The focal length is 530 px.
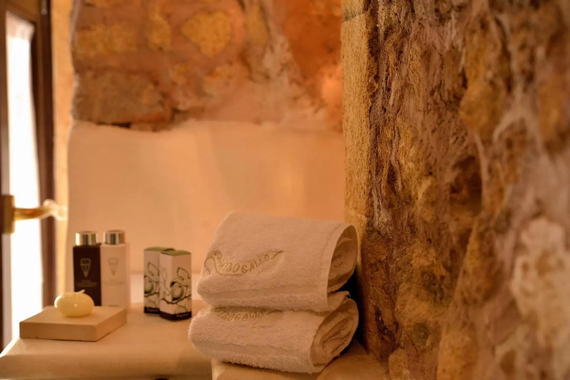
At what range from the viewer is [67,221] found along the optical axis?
53.1 inches

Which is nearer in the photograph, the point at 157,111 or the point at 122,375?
the point at 122,375

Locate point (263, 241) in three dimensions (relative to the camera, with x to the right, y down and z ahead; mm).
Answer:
(-30, 72, 736)

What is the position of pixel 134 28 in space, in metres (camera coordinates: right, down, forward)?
(-0.39, -0.42, 1.37)

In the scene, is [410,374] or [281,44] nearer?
[410,374]

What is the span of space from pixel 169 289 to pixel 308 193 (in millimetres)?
497

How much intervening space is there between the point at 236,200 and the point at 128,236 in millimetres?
287

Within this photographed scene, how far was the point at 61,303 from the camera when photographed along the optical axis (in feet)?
2.95

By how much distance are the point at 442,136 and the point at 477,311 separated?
0.57ft

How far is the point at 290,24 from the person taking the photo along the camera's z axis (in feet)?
4.41

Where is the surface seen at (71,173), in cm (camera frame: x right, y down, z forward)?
(-54, -4, 134)

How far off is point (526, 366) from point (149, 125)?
45.8 inches

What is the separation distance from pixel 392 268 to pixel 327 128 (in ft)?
2.41

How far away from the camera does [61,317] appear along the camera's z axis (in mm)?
914

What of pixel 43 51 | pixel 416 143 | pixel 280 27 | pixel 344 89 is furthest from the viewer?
pixel 43 51

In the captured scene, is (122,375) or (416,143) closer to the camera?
(416,143)

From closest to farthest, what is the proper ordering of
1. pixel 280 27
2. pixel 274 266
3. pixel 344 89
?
1. pixel 274 266
2. pixel 344 89
3. pixel 280 27

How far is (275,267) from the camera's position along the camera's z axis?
70cm

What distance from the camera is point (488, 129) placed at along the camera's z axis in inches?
17.7

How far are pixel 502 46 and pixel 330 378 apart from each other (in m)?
0.44

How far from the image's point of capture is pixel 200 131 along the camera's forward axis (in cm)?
138

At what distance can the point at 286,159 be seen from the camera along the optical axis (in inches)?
53.2

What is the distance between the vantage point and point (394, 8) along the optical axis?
0.66 m
